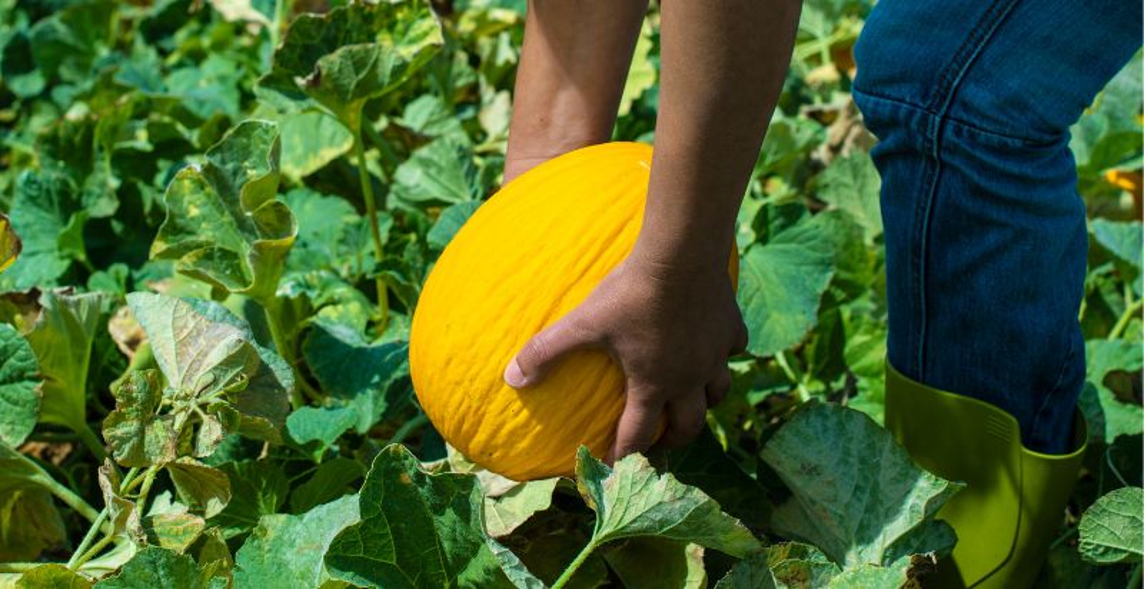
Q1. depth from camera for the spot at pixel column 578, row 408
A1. Approximately 45.8 inches

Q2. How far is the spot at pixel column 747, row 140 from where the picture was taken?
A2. Approximately 40.9 inches

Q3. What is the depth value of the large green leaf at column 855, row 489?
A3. Approximately 47.9 inches

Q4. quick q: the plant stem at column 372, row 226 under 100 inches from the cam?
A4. Yep

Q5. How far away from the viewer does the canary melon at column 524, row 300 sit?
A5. Approximately 45.7 inches

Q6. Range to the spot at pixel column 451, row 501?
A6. Approximately 43.7 inches

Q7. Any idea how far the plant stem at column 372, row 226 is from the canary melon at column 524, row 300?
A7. Approximately 14.9 inches

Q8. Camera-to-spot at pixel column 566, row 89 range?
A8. Approximately 49.9 inches

